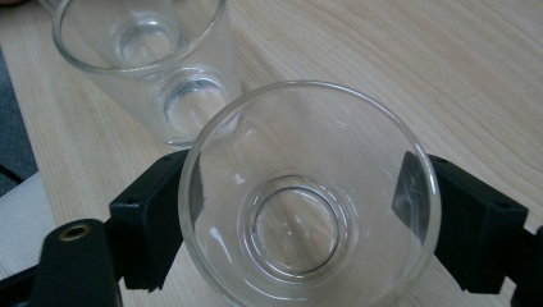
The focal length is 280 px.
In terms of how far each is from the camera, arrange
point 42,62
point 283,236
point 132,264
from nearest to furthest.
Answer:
point 132,264 → point 283,236 → point 42,62

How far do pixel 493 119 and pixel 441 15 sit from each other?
0.096 metres

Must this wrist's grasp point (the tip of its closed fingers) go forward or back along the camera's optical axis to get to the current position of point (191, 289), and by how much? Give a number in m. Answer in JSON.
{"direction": "forward", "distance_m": 0.034}

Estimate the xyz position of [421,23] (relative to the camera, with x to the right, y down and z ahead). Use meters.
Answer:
(0.117, -0.101, 0.215)

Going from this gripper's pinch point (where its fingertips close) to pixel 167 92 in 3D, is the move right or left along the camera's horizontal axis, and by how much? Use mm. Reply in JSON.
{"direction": "left", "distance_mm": 55}

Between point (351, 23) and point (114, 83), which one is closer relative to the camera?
point (114, 83)

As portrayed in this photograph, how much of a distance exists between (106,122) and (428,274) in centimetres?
22.1

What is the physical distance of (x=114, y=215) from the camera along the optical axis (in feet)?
0.214

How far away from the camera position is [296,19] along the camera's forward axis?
225mm

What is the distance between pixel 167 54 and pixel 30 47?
125mm

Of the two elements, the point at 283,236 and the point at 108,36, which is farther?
the point at 108,36

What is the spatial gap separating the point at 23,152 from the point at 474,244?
3.782ft

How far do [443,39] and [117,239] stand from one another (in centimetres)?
24.2

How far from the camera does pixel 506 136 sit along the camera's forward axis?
0.562 feet

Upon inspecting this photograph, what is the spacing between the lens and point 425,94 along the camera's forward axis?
0.616ft

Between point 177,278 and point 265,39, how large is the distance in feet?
0.582

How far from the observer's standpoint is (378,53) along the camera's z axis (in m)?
0.205

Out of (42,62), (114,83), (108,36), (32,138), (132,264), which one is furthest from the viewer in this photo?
(42,62)

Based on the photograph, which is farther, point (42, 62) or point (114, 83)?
point (42, 62)

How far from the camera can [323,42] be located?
0.212 metres

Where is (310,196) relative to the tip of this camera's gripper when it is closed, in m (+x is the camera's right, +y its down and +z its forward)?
(0.013, 0.018, 0.045)

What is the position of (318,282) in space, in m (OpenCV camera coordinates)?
(0.022, 0.060, 0.129)

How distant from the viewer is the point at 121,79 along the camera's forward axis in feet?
0.349

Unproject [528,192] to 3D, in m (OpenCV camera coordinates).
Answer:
(0.145, 0.022, 0.156)

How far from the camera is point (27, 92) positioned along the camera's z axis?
21.1 centimetres

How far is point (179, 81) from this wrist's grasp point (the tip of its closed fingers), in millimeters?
62

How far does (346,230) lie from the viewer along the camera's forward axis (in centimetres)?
13.8
